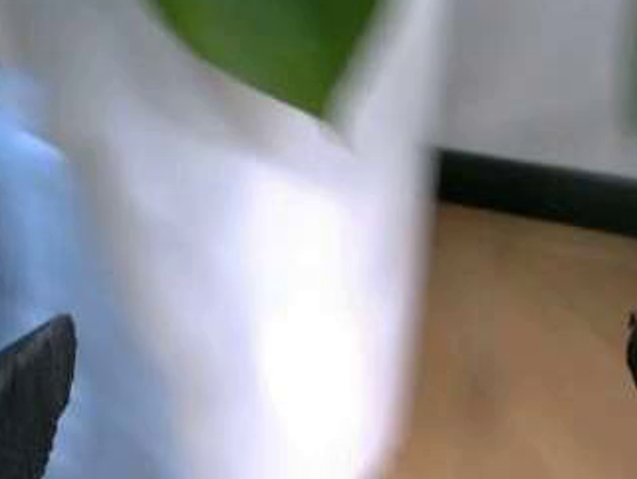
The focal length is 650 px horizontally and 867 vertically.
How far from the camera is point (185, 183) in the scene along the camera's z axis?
1.373ft

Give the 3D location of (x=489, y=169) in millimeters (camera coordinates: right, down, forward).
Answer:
(233, -69, 919)

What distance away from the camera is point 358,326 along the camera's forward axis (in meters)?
0.523

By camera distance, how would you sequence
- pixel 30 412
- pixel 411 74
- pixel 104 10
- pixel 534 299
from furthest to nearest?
pixel 534 299, pixel 411 74, pixel 104 10, pixel 30 412

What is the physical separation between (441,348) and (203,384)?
317 millimetres

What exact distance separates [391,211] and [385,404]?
171mm

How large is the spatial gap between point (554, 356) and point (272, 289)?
381 mm

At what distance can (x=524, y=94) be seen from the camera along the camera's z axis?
2.862 ft

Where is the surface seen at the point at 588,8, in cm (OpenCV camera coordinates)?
(31.6, -20.1, 80.4)

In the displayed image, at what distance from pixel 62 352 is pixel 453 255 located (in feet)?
2.438

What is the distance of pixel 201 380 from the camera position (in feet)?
1.626

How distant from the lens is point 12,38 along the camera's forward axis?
41.6cm

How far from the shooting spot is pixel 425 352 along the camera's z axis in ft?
2.342

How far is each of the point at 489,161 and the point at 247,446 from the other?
53.4 centimetres

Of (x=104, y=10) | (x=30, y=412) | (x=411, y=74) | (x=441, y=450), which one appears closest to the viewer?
(x=30, y=412)

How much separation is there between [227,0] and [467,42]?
644 millimetres

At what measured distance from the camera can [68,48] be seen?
1.293 ft

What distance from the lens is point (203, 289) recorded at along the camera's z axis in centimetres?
45.5

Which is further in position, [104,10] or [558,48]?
[558,48]

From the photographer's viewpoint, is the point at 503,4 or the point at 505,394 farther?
the point at 503,4

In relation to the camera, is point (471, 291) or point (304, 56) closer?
point (304, 56)

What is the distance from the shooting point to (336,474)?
583 millimetres

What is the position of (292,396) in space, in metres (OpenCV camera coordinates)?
(-0.022, 0.096, 0.518)
